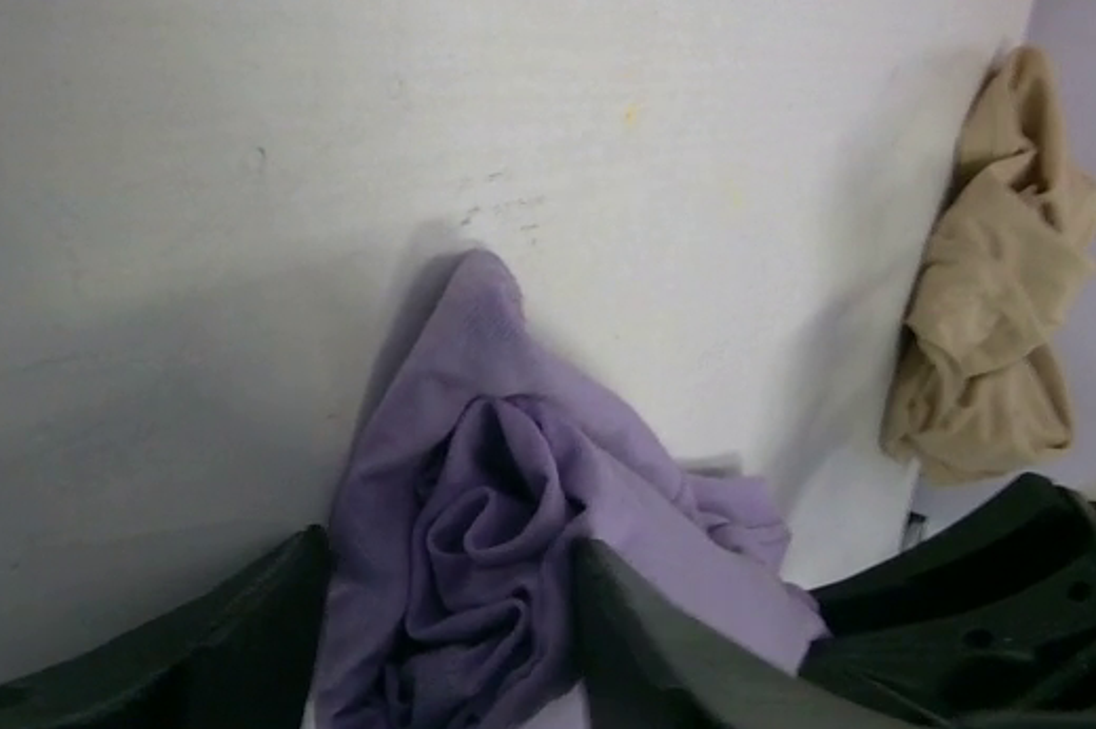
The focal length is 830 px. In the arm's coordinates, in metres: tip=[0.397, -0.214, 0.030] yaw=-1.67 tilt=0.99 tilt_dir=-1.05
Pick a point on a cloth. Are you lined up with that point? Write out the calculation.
Cloth: at (492, 458)
Where the gripper would land if it went straight down: (444, 551)
Error right in the image: about 0.016 m
Error up in the image: about 0.013 m
Image right, in the arm's axes = (cos(yaw), sin(yaw)) = (cos(-1.67), sin(-1.67)) = (-0.099, -0.995)
Image up, in the arm's axes = (-sin(yaw), cos(yaw)) = (0.995, -0.099)
Move = error right * image right + error up * image up = 0.016 * (-0.099, -0.995) + 0.013 * (0.995, -0.099) = (0.011, -0.017) m
Target = tip + move = (0.397, -0.214) + (0.011, -0.017) = (0.408, -0.231) m
Distance to move = sqrt(0.011^2 + (-0.017)^2) = 0.02025 m
Lined up (within 0.02 m)? 0.02025 >= 0.02, so no
